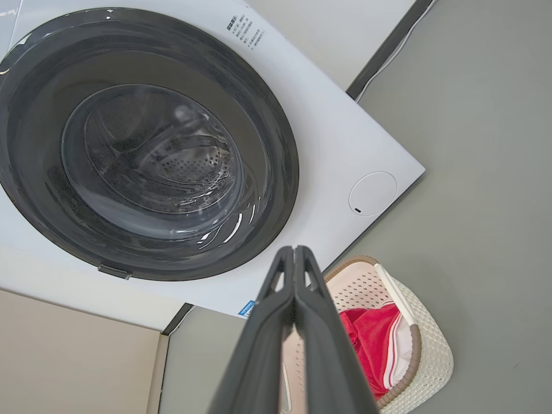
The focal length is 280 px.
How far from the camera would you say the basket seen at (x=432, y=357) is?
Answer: About 37.1 cm.
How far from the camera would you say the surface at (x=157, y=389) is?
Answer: About 149.6 cm.
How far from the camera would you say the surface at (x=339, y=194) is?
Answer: About 62.0 cm.
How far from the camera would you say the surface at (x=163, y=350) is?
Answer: About 167.3 cm.
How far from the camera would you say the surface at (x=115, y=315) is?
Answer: About 160.3 cm.
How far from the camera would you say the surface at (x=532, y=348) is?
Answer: About 34.9 cm.
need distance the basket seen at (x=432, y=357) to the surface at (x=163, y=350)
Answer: About 171.8 cm.
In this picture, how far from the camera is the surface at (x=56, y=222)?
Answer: About 53.9 cm.
